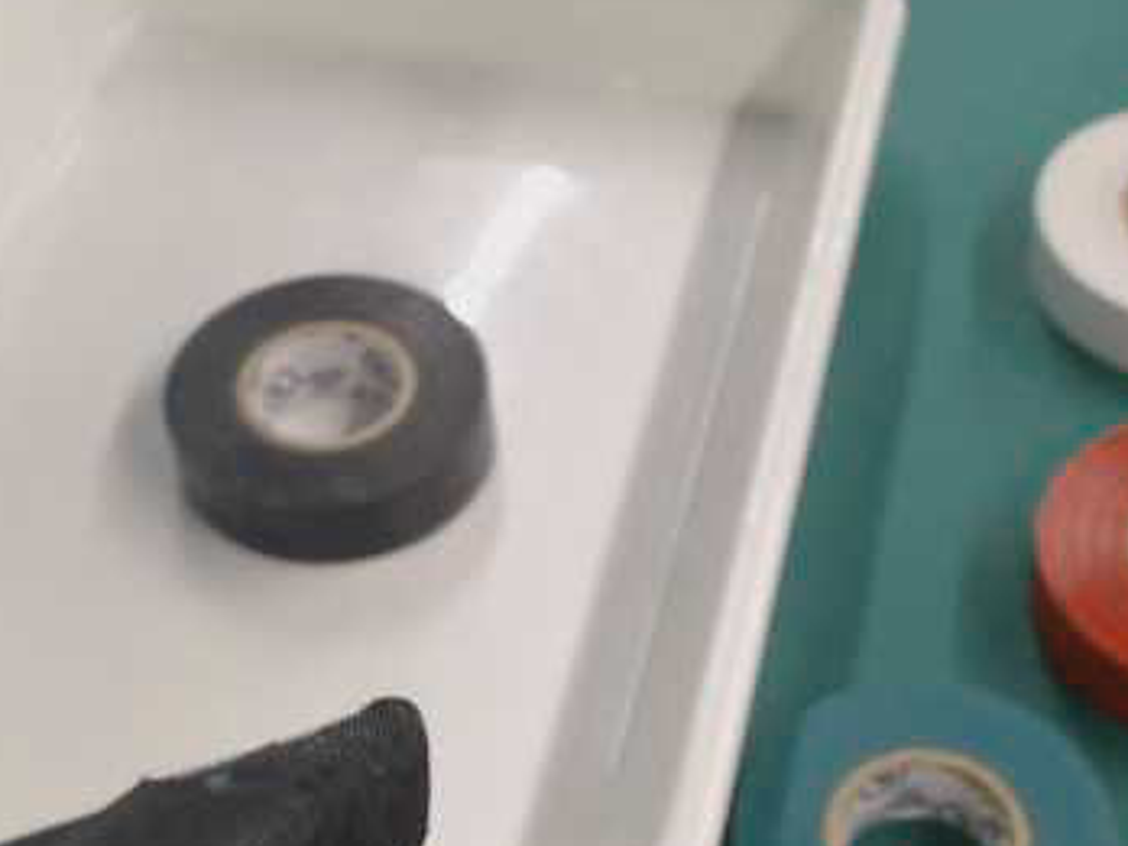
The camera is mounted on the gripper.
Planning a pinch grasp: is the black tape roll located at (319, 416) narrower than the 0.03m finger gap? no
